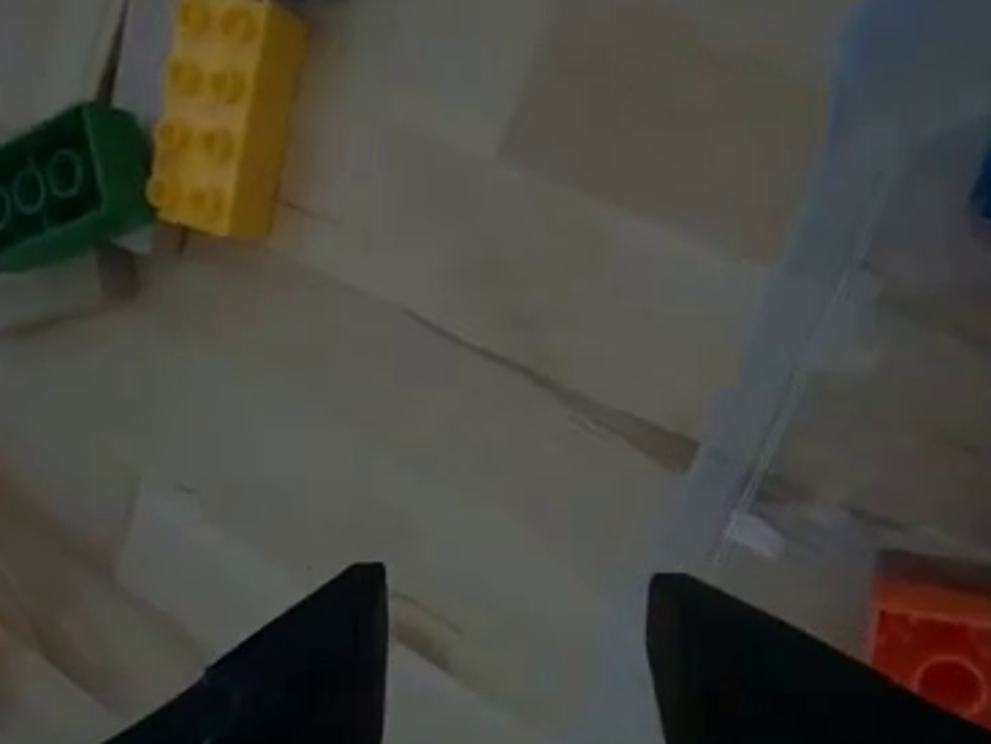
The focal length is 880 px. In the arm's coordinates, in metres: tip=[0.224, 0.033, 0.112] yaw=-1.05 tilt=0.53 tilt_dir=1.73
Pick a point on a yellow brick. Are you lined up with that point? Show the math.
Yellow brick: at (226, 71)
Going straight down, the gripper lands at: (728, 444)
Error right in the image ≈ -0.136 m
Error up in the image ≈ 0.095 m
Image right, in the arm's axes = (cos(yaw), sin(yaw)) = (cos(-1.05), sin(-1.05)) = (0.498, -0.867)
Image up, in the arm's axes = (-sin(yaw), cos(yaw)) = (0.867, 0.498)
Move = error right · image right + error up · image up = -0.136 · (0.498, -0.867) + 0.095 · (0.867, 0.498) = (0.015, 0.165) m
Goal = tip + move = (0.224, 0.033) + (0.015, 0.165) = (0.239, 0.198) m
Distance to move = √(0.015² + 0.165²) = 0.166 m
Lined up (within 0.02 m)? 0.166 ≥ 0.02, so no
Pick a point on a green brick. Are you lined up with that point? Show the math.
Green brick: at (52, 188)
Going straight down, the gripper lands at: (728, 444)
Error right in the image ≈ -0.188 m
Error up in the image ≈ 0.065 m
Image right, in the arm's axes = (cos(yaw), sin(yaw)) = (cos(-1.05), sin(-1.05)) = (0.498, -0.867)
Image up, in the arm's axes = (-sin(yaw), cos(yaw)) = (0.867, 0.498)
Move = error right · image right + error up · image up = -0.188 · (0.498, -0.867) + 0.065 · (0.867, 0.498) = (-0.037, 0.195) m
Goal = tip + move = (0.224, 0.033) + (-0.037, 0.195) = (0.187, 0.228) m
Distance to move = √((-0.037)² + 0.195²) = 0.198 m
Lined up (within 0.02 m)? 0.198 ≥ 0.02, so no
